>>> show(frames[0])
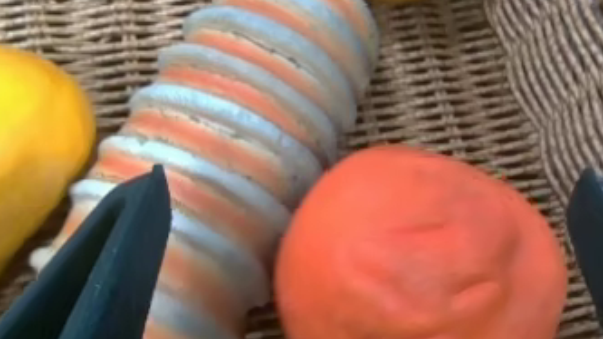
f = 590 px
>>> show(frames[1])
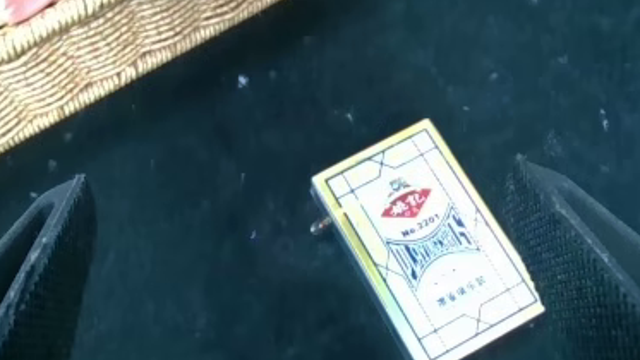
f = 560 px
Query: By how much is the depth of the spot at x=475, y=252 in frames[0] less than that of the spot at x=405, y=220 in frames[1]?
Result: 115 millimetres.
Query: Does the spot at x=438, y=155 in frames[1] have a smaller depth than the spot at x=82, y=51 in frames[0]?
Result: No.
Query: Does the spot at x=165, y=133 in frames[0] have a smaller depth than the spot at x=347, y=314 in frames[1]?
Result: Yes.
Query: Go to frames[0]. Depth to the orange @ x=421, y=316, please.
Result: 128 millimetres.
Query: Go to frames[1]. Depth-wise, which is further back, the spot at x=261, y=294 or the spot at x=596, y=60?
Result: The spot at x=596, y=60.
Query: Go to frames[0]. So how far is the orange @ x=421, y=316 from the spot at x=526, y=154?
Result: 127 millimetres.
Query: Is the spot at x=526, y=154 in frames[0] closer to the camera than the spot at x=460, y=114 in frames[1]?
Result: Yes.
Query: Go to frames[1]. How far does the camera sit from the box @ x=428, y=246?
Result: 243 millimetres.
